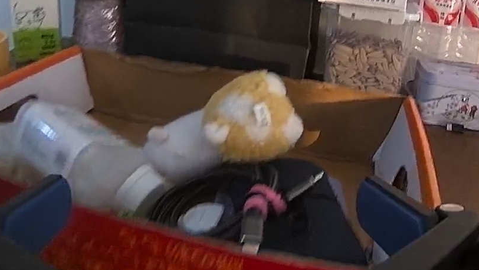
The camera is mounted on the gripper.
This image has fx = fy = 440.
How far is the yellow plush toy at (251, 120) from where the picture was taken?
(A) 25.2 centimetres
(B) 14.1 centimetres
(C) 7.9 centimetres
(D) 45.1 centimetres
(A) 25.2 centimetres
2 centimetres wide hole, the yellow plush toy at (251, 120) pass or not
(A) No
(B) Yes
(A) No
